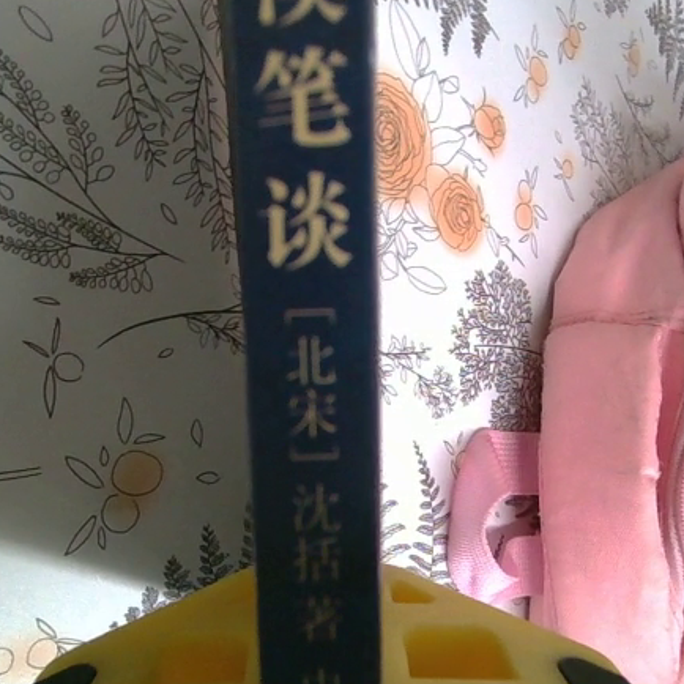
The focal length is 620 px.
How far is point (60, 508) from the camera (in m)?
0.14
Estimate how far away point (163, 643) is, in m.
0.07
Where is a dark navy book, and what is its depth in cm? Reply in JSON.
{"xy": [298, 44], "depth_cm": 4.5}
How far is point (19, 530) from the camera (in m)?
0.13
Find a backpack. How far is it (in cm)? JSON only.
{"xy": [680, 350], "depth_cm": 21.6}
